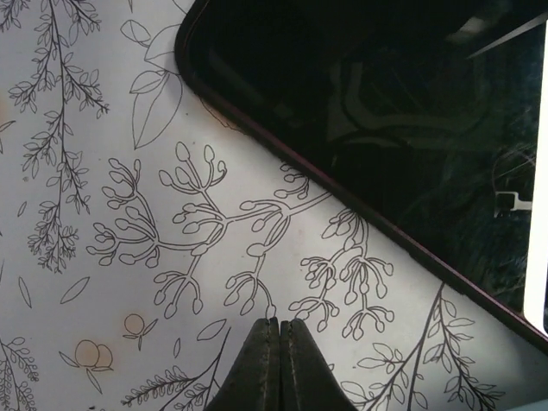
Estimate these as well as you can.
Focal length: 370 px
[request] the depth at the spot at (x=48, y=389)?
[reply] 5.0 inches
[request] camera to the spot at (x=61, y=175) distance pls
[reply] 4.8 inches
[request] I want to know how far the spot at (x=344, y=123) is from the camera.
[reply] 4.1 inches
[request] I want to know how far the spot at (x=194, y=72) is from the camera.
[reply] 4.3 inches
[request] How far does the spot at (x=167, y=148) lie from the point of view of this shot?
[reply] 4.5 inches
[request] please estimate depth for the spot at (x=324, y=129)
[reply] 4.1 inches
